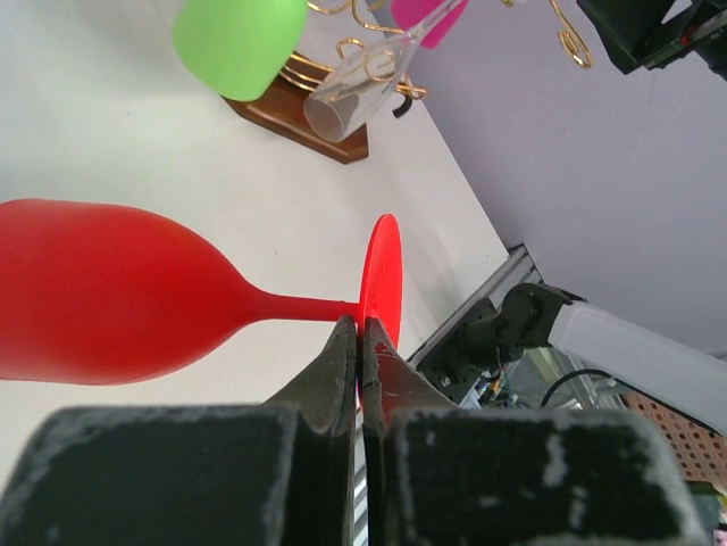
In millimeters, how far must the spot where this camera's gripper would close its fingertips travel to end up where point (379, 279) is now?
21

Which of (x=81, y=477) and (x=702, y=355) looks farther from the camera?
(x=702, y=355)

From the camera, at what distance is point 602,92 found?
0.659 metres

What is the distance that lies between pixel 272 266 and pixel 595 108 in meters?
0.561

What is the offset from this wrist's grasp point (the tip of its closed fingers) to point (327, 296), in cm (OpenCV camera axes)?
(-3.9, 0.5, 31.9)

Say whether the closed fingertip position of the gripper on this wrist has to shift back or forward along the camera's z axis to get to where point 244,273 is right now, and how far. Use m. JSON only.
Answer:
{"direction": "forward", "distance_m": 0.261}

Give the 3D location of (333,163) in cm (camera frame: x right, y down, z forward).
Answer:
(-4.2, -13.8, 55.1)

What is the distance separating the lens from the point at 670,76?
23.82 inches

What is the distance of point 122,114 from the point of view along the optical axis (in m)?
0.385

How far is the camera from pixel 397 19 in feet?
1.877

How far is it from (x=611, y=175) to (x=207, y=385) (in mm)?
665

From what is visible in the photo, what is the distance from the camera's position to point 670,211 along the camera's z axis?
664mm

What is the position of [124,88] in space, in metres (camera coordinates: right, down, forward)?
(-0.219, -0.167, 0.395)

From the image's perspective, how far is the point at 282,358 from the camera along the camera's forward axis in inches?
15.98

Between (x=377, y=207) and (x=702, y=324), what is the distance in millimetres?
561

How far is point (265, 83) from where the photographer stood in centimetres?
36.2

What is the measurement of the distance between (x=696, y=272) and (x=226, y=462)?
82.6cm

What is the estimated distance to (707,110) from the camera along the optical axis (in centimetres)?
59.5

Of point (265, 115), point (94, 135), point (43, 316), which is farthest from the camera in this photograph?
point (265, 115)

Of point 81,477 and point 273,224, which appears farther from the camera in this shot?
point 273,224

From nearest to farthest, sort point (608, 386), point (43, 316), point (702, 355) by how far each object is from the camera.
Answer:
1. point (43, 316)
2. point (702, 355)
3. point (608, 386)

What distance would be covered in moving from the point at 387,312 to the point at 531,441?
0.471 ft

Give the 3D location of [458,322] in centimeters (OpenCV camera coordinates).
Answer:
(12.3, 6.5, 59.7)

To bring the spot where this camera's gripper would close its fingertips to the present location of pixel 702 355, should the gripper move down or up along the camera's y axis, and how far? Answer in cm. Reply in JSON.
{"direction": "down", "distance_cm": 5.6}

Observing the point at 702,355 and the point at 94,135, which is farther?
the point at 702,355

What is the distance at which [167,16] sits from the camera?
0.457 m

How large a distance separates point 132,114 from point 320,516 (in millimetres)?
431
